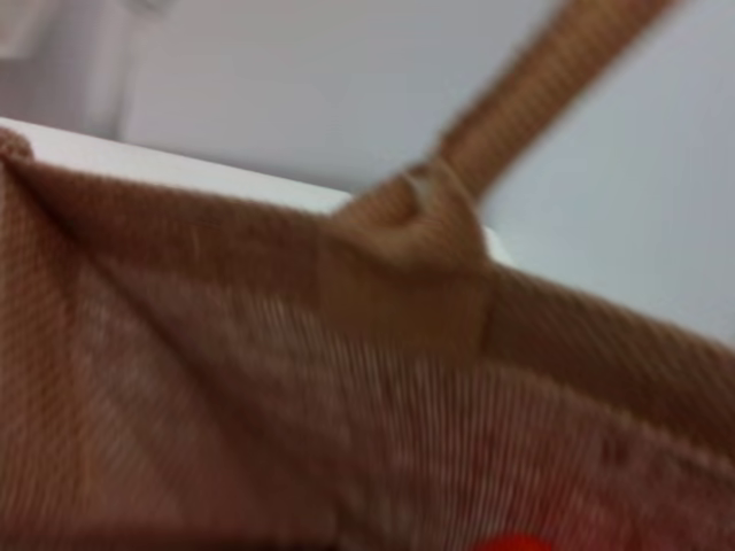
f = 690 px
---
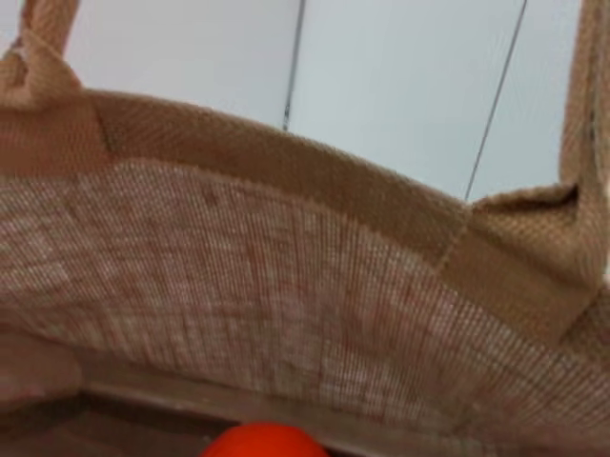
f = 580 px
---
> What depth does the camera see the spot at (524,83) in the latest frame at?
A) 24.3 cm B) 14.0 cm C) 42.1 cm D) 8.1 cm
C
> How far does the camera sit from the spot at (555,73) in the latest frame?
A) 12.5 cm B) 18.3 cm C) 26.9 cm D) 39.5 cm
D
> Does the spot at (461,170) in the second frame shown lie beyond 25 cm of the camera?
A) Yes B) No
A
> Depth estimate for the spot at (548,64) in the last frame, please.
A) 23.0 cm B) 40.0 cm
B
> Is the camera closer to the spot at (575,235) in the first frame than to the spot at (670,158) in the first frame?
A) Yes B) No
B
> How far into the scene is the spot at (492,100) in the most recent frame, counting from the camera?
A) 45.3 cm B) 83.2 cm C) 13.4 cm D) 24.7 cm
A
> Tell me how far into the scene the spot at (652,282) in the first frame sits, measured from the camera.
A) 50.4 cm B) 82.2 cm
A
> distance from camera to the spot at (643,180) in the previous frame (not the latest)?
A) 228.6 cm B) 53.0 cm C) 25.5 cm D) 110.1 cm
B
